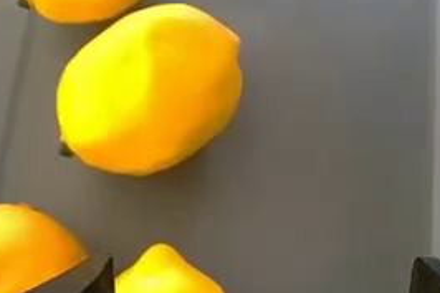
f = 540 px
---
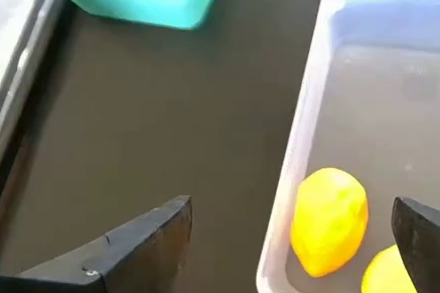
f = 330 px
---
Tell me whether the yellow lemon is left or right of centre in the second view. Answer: Right.
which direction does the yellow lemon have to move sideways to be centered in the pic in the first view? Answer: Right.
